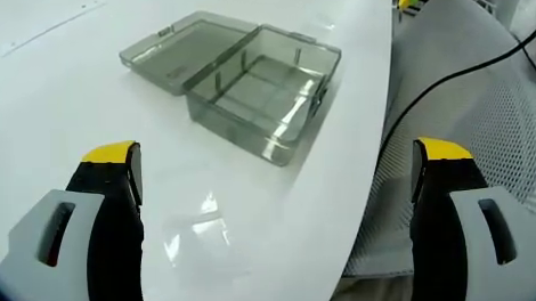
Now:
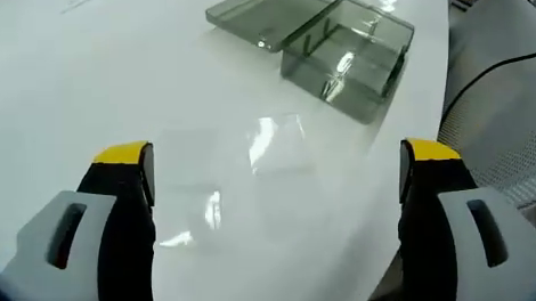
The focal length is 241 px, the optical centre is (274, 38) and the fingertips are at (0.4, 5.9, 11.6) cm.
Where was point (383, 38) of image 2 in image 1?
[307, 66]
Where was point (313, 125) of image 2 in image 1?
[223, 172]
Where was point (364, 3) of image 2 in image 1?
[284, 31]
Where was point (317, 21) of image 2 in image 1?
[230, 56]
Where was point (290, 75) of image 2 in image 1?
[200, 119]
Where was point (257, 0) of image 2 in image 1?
[174, 37]
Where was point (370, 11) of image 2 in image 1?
[290, 39]
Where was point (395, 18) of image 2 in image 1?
[320, 44]
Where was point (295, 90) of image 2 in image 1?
[205, 134]
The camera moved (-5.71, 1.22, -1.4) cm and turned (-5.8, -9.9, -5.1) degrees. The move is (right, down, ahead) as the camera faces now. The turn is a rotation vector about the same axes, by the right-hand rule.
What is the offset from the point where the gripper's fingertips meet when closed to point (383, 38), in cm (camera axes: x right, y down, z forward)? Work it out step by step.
Same point in image 1: (307, 66)
Lens distortion: too large to triangulate
Depth ≈ 31.8 cm
Right of the camera ≈ 15.5 cm
Down from the camera ≈ -0.1 cm
Offset = (right, down, depth) − fingertips = (15.5, -0.1, 31.8) − (0.4, 5.9, 11.6) = (15.1, -6.0, 20.2) cm
Would closing now pinch that exact spot? no
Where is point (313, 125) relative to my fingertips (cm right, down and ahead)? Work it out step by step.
Same point in image 1: (223, 172)
Lens distortion: too large to triangulate
Depth ≈ 21.2 cm
Right of the camera ≈ 3.6 cm
Down from the camera ≈ 8.1 cm
Offset = (right, down, depth) − fingertips = (3.6, 8.1, 21.2) − (0.4, 5.9, 11.6) = (3.2, 2.2, 9.6) cm
Would closing now pinch that exact spot? no
